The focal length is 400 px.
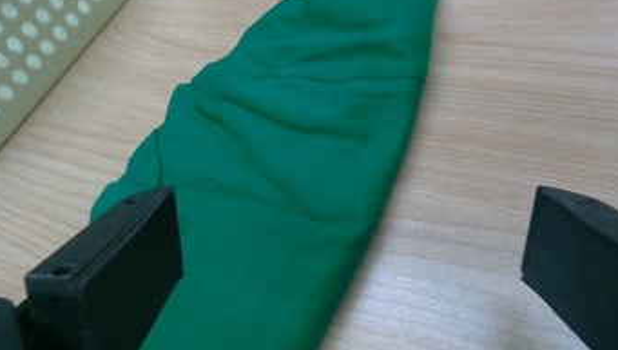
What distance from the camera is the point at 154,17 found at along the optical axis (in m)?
0.32

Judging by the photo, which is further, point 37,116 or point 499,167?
point 37,116

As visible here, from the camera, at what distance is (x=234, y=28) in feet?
0.90

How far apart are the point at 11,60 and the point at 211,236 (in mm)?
225

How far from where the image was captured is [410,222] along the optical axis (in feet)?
0.52

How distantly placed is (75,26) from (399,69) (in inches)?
10.45

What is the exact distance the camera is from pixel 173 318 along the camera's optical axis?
15.0 centimetres

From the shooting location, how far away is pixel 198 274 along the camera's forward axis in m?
0.16

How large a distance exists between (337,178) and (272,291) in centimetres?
5.2

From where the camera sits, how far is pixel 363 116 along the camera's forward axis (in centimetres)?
17.5

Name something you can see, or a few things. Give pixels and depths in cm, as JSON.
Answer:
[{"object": "green cloth", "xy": [296, 185], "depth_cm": 16.5}]

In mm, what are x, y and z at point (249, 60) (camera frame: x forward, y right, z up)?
(209, -31, 60)

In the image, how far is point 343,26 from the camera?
0.20 meters

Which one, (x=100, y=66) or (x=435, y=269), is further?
(x=100, y=66)

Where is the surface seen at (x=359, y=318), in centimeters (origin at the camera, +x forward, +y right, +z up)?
(14.4, 1.9, -5.3)

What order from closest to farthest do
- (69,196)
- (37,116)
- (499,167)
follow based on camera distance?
1. (499,167)
2. (69,196)
3. (37,116)

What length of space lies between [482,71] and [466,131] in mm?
36

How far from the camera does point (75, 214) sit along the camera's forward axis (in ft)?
0.73
